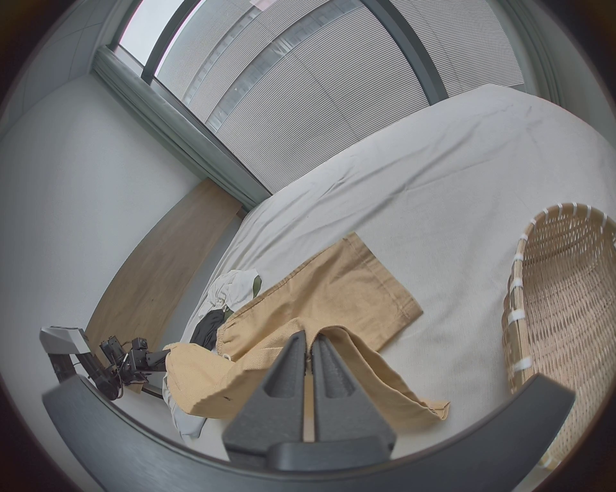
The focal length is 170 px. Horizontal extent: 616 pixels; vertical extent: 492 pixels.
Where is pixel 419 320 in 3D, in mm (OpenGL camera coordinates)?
(151, -99, -185)

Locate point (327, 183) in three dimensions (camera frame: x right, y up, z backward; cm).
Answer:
(8.9, 27.5, -68.9)

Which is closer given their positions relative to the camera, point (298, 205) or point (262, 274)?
point (262, 274)

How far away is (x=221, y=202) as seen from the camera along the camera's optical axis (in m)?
1.231

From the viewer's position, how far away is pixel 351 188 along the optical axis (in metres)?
0.517

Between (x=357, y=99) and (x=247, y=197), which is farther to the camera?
(x=247, y=197)

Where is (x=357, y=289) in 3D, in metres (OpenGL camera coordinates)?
(0.089, -0.077, -0.283)

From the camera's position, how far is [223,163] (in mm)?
1075

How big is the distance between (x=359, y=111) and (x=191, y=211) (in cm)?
129.7

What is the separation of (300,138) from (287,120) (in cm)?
14.8

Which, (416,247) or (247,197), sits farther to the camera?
(247,197)

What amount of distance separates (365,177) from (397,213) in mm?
240

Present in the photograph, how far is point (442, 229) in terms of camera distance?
236 mm

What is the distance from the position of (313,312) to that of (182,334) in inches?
36.85

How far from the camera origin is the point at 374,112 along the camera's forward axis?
797 mm

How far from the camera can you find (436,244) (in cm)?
23.0

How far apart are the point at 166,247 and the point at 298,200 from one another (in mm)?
852

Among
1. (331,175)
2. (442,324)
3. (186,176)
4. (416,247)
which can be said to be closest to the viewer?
(442,324)

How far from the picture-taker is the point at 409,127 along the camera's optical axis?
1.836ft

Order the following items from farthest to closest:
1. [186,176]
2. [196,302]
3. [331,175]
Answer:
[186,176]
[196,302]
[331,175]

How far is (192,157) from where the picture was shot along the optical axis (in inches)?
40.23

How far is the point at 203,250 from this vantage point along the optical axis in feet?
3.308
